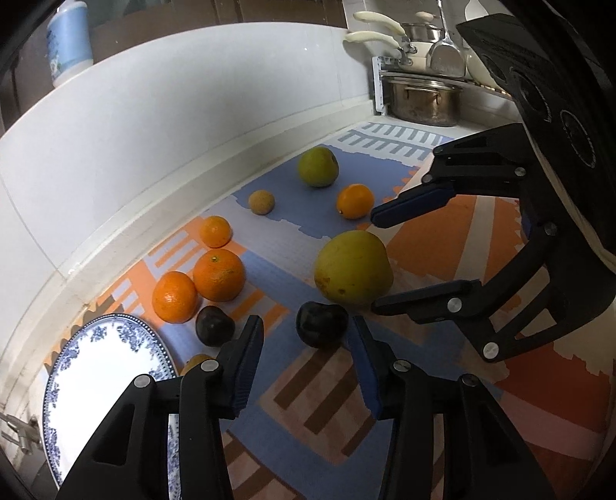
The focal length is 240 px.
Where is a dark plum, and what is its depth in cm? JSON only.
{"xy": [322, 324], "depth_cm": 12.6}
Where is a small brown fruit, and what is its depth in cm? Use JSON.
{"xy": [261, 202], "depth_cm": 23.6}
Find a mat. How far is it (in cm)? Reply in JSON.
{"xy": [443, 239], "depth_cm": 18.3}
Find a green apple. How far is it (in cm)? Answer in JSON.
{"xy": [318, 166], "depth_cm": 24.2}
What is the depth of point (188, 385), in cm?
6.1
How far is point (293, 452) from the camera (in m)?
0.10
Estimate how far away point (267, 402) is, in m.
0.12
